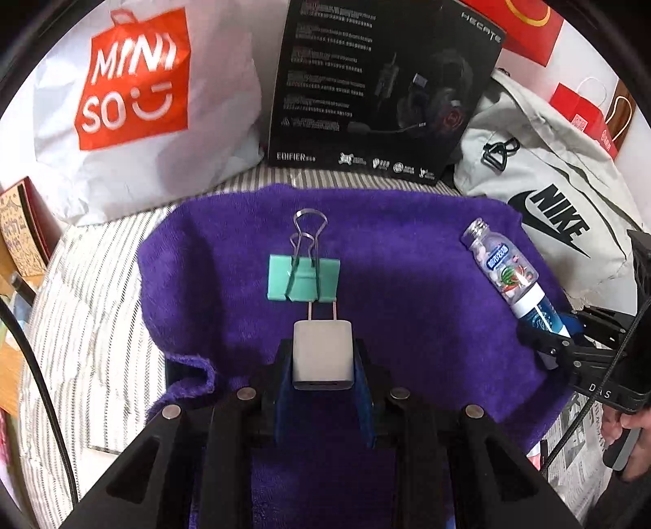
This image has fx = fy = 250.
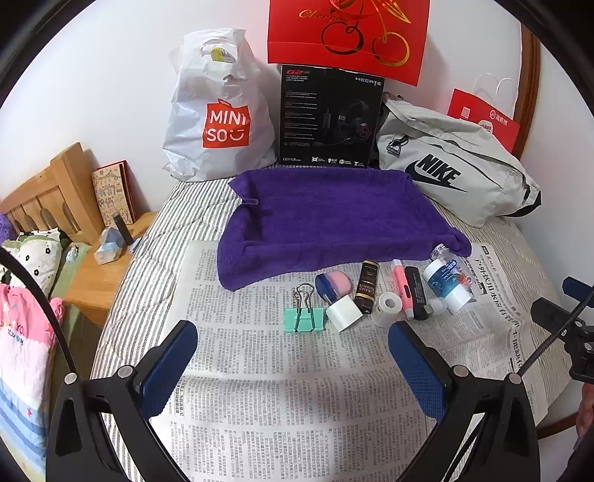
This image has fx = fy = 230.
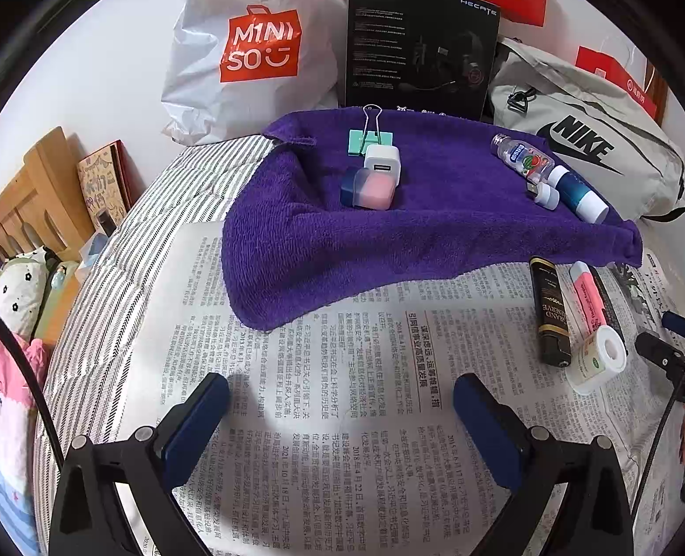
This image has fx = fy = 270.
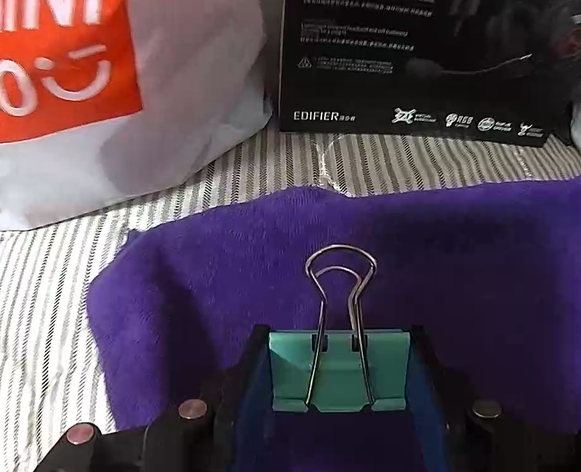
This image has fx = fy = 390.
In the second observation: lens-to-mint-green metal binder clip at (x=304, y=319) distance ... 0.234 meters
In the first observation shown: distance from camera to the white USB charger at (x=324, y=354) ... 0.101 meters
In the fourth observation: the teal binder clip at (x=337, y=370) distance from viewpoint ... 0.107 meters
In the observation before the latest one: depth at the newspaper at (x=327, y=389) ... 0.107 meters
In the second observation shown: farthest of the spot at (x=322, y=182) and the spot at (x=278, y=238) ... the spot at (x=322, y=182)
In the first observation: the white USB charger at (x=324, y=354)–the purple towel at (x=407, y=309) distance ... 0.084 meters
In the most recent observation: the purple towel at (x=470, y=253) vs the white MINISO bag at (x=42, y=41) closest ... the white MINISO bag
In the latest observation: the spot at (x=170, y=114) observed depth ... 0.161 meters
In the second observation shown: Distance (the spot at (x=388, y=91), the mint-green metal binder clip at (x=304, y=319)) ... 0.547 meters
